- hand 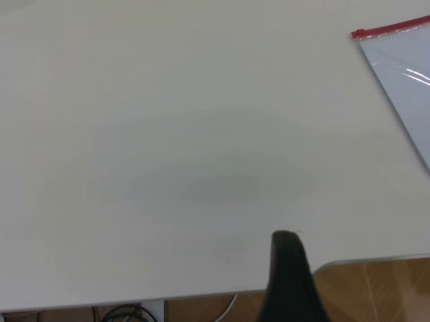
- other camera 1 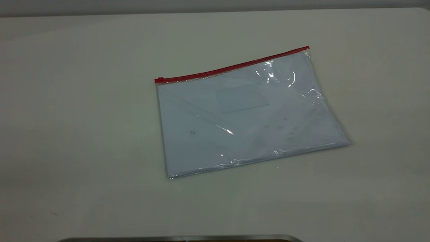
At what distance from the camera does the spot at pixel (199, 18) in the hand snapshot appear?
Roughly 61.9cm.

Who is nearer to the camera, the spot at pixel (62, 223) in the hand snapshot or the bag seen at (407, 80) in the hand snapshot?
The spot at pixel (62, 223) in the hand snapshot.

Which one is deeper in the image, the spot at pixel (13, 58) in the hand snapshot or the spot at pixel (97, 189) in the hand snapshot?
The spot at pixel (13, 58) in the hand snapshot.

